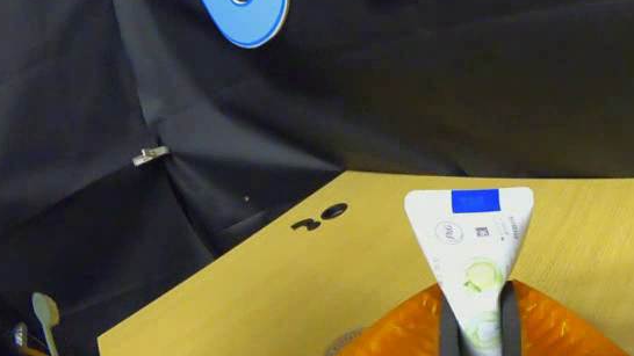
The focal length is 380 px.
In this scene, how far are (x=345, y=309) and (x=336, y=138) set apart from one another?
0.374 meters

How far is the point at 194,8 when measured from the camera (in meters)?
0.685

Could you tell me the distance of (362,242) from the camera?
523 millimetres

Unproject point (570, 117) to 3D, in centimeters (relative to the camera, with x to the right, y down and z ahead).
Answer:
(24.8, -6.4, 30.3)

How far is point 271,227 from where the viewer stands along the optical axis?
764 mm

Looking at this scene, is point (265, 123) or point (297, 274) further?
point (265, 123)

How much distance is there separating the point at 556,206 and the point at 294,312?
346 millimetres

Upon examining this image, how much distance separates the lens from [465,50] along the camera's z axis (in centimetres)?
33.2

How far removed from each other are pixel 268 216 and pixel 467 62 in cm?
77.8

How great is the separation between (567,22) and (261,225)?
3.048 ft

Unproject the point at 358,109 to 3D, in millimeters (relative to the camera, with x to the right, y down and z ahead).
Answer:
(61, -115, 552)

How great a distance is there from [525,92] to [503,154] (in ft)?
0.402

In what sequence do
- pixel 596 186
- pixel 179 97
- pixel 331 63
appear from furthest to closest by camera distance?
pixel 179 97, pixel 331 63, pixel 596 186

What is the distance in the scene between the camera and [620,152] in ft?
0.950

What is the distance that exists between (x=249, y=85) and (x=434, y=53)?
0.465 meters

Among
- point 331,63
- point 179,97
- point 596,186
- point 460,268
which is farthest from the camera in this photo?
point 179,97

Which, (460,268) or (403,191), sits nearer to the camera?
(460,268)

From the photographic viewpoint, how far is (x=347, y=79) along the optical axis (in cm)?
50.7

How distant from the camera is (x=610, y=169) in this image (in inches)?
12.48

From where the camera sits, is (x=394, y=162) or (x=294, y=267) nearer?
(x=294, y=267)

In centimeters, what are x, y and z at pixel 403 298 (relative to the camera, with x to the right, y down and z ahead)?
(7.8, 14.4, 36.9)

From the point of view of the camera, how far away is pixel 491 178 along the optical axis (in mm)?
477

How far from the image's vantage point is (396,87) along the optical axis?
45.2cm
